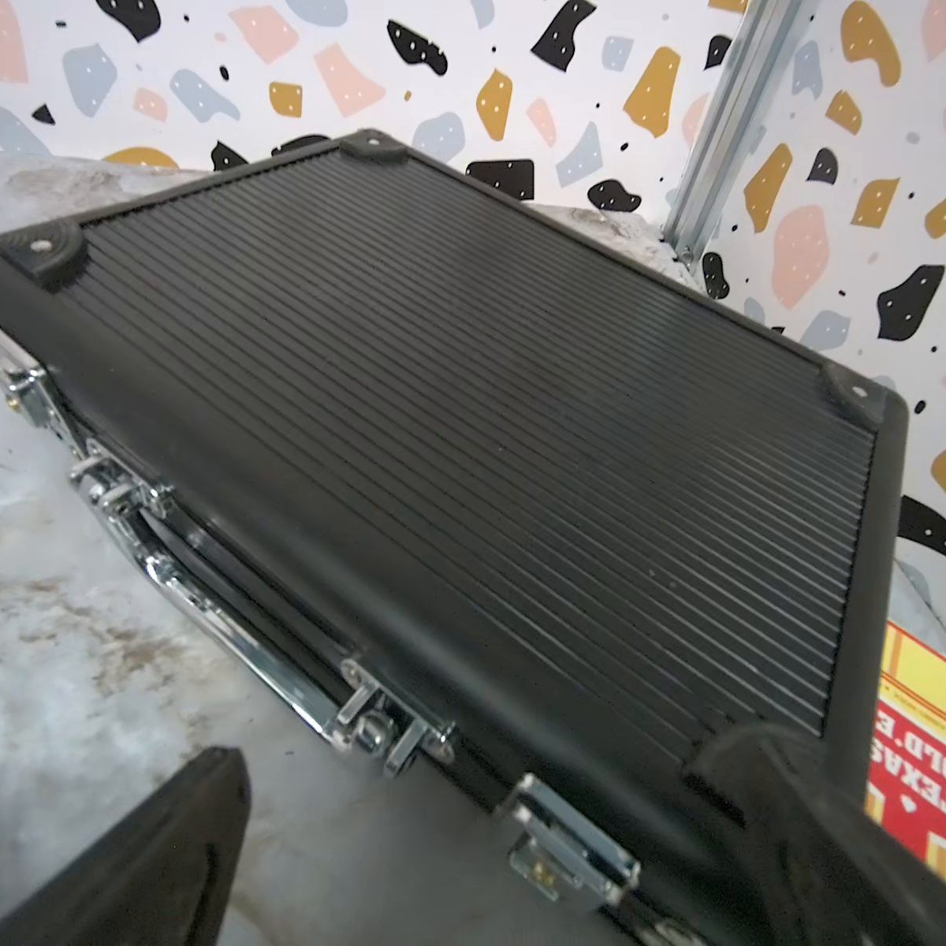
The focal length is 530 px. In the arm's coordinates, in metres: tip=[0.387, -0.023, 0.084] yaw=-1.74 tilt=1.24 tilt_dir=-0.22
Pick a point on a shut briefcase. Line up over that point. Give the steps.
Shut briefcase: pixel (449, 458)
Spot straight below the gripper: (463, 859)
Gap right in the picture ≈ -0.015 m
Gap up in the picture ≈ 0.076 m
Picture right, in the arm's axes = (cos(yaw), sin(yaw)) = (cos(-1.74), sin(-1.74)) = (-0.168, -0.986)
Picture up, in the arm's axes = (-sin(yaw), cos(yaw)) = (0.986, -0.168)
Move = gap right × picture right + gap up × picture up = -0.015 × (-0.168, -0.986) + 0.076 × (0.986, -0.168) = (0.077, 0.002) m
Target = tip + move = (0.387, -0.023) + (0.077, 0.002) = (0.464, -0.021) m
Length of the move = √(0.077² + 0.002²) = 0.077 m
Lined up already (within 0.02 m)? 0.077 ≥ 0.02, so no
